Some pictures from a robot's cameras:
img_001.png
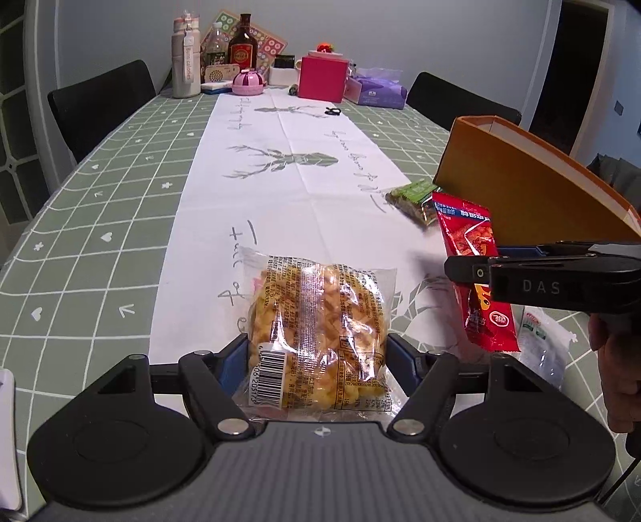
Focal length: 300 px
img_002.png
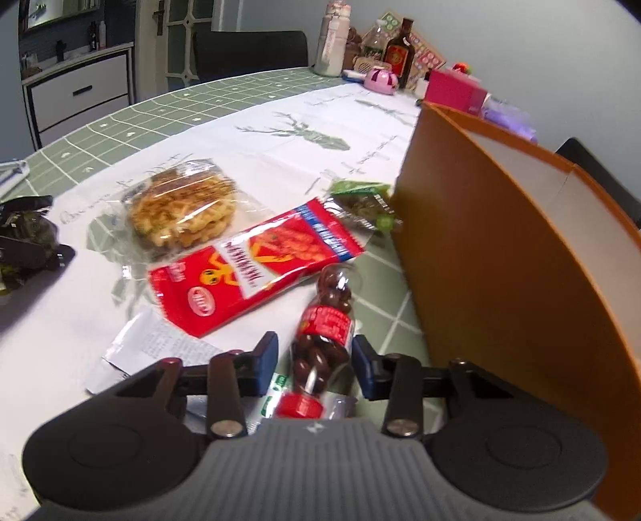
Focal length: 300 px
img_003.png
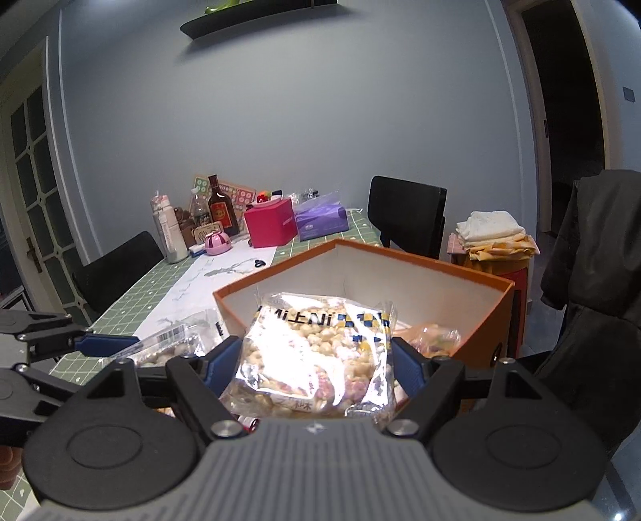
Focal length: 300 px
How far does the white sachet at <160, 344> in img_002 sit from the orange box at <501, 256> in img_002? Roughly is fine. 184 mm.
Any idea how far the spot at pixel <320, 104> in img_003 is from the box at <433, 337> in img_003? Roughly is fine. 1000 mm.
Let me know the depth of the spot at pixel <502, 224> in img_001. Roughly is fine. 295 mm.
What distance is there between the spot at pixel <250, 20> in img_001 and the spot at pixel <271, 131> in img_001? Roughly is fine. 634 mm.
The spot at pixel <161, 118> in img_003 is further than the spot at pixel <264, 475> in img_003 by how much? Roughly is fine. 964 mm.
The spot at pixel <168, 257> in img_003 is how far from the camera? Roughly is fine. 981 mm.
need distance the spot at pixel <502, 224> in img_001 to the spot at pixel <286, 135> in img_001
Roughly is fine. 363 mm.
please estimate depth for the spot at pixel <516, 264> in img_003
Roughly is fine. 868 mm.
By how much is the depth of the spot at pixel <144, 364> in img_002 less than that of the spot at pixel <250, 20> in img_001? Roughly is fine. 566 mm.
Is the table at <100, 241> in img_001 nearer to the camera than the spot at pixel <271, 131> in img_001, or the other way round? The table at <100, 241> in img_001.
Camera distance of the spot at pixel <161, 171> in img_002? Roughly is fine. 276 mm.
